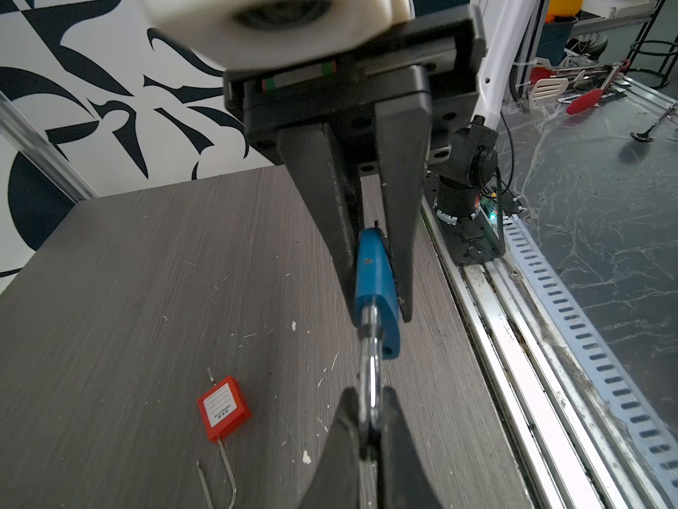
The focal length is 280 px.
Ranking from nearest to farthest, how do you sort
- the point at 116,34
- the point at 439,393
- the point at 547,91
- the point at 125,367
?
the point at 439,393 → the point at 125,367 → the point at 116,34 → the point at 547,91

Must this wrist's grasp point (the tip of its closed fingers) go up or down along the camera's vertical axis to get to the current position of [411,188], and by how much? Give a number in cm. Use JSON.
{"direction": "up", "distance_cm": 7.0}

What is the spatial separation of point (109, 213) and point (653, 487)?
879 mm

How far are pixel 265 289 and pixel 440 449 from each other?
28.6 cm

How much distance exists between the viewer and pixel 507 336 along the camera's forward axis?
31.5cm

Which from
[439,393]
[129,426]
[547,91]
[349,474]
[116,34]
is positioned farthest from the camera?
[547,91]

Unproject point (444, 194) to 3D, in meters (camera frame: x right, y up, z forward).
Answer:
(0.155, 0.082, 0.398)

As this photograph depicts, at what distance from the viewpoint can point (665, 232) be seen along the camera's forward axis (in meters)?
0.344

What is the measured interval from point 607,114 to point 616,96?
90 millimetres

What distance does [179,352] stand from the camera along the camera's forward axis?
392 mm

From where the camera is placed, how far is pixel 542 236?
0.382m

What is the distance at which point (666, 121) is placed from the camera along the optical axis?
0.480m

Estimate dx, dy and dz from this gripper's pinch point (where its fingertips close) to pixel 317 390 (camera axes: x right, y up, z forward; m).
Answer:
(-0.031, -0.093, 0.229)

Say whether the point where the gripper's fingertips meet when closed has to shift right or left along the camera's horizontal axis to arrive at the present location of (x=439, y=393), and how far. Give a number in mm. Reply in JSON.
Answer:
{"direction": "right", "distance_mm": 99}

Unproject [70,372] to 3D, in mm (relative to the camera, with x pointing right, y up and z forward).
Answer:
(-340, -140, 407)

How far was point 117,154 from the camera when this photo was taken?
0.676 meters

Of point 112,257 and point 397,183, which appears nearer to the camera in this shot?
point 397,183

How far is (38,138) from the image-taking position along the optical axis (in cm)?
63.4

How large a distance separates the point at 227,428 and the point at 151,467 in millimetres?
84

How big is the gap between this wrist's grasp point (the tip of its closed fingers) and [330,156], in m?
0.083

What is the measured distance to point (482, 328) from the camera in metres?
0.327

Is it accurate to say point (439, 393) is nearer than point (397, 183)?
No

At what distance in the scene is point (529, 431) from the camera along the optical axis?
26.2 cm

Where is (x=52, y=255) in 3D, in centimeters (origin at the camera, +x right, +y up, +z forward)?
(-51.7, -0.1, 57.4)

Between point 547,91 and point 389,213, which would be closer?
point 389,213

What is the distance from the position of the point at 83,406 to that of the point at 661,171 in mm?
879

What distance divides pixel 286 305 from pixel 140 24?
0.525m
